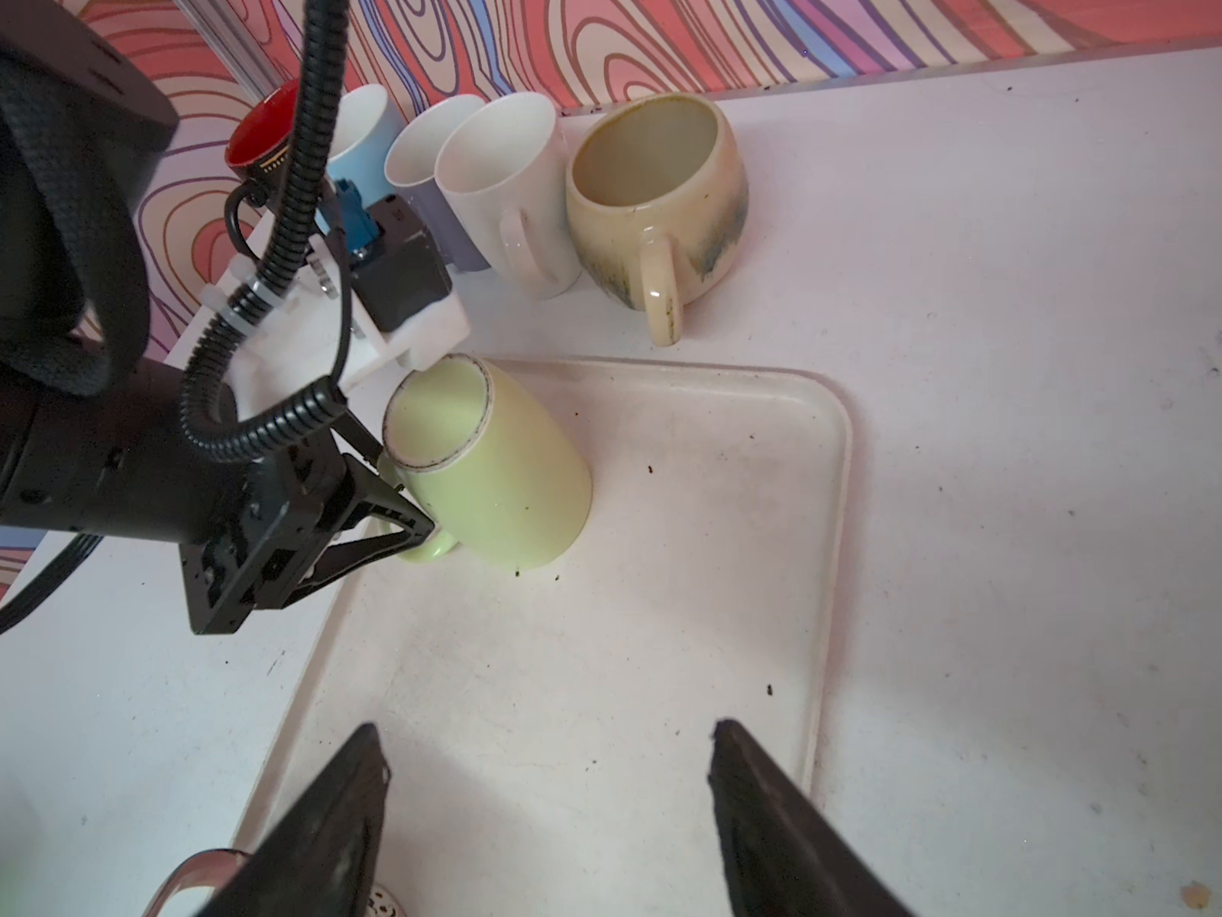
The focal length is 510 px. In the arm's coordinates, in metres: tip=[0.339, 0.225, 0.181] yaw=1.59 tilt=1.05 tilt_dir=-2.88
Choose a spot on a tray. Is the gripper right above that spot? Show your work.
Tray: at (544, 689)
Going straight down, the gripper lands at: (674, 766)
Gap right in the picture ≈ -0.060 m
Gap up in the picture ≈ 0.033 m
Picture right, in the arm's axes = (cos(yaw), sin(yaw)) = (cos(1.59), sin(1.59)) = (-0.019, 1.000)
Picture up, in the arm's axes = (-sin(yaw), cos(yaw)) = (-1.000, -0.019)
Move = gap right × picture right + gap up × picture up = -0.060 × (-0.019, 1.000) + 0.033 × (-1.000, -0.019) = (-0.032, -0.061) m
Goal = tip + move = (0.339, 0.225) + (-0.032, -0.061) = (0.307, 0.164) m
Length of the move = √((-0.032)² + (-0.061)²) = 0.069 m
Lined up (within 0.02 m)? 0.069 ≥ 0.02, so no
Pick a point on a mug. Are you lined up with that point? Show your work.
Mug: at (661, 135)
Going straight down, the gripper lands at: (674, 766)
Gap right in the picture ≈ 0.049 m (as if seen from straight overhead; perspective puts the point's pixel left of the landing spot)
Gap up in the picture ≈ 0.297 m
Picture right, in the arm's axes = (cos(yaw), sin(yaw)) = (cos(1.59), sin(1.59)) = (-0.019, 1.000)
Picture up, in the arm's axes = (-sin(yaw), cos(yaw)) = (-1.000, -0.019)
Move = gap right × picture right + gap up × picture up = 0.049 × (-0.019, 1.000) + 0.297 × (-1.000, -0.019) = (-0.298, 0.043) m
Goal = tip + move = (0.339, 0.225) + (-0.298, 0.043) = (0.041, 0.268) m
Length of the move = √((-0.298)² + 0.043²) = 0.301 m
Lined up (within 0.02 m)? 0.301 ≥ 0.02, so no
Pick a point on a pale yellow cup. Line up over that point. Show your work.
Pale yellow cup: at (488, 463)
Going straight down, the gripper lands at: (674, 766)
Gap right in the picture ≈ -0.050 m
Gap up in the picture ≈ 0.107 m
Picture right, in the arm's axes = (cos(yaw), sin(yaw)) = (cos(1.59), sin(1.59)) = (-0.019, 1.000)
Picture up, in the arm's axes = (-sin(yaw), cos(yaw)) = (-1.000, -0.019)
Move = gap right × picture right + gap up × picture up = -0.050 × (-0.019, 1.000) + 0.107 × (-1.000, -0.019) = (-0.106, -0.052) m
Goal = tip + move = (0.339, 0.225) + (-0.106, -0.052) = (0.233, 0.173) m
Length of the move = √((-0.106)² + (-0.052)²) = 0.118 m
Already lined up (within 0.02 m)? 0.118 ≥ 0.02, so no
